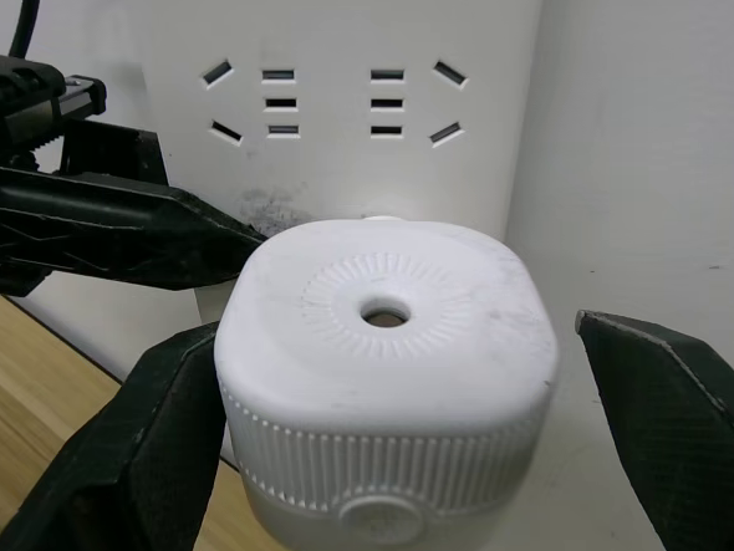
distance from camera to the heater at pixel column 387, row 355 (centimetres)? Answer in a sentence. Answer: It's roughly 7.3 cm from the lens.
How far into the scene is pixel column 671, row 305, counting from the camera (centimetres)? Tell me briefly. Answer: Roughly 14.8 cm.
Which of the two, pixel column 302, row 192 or pixel column 167, row 438, is further from the camera? Tell me briefly. Answer: pixel column 302, row 192
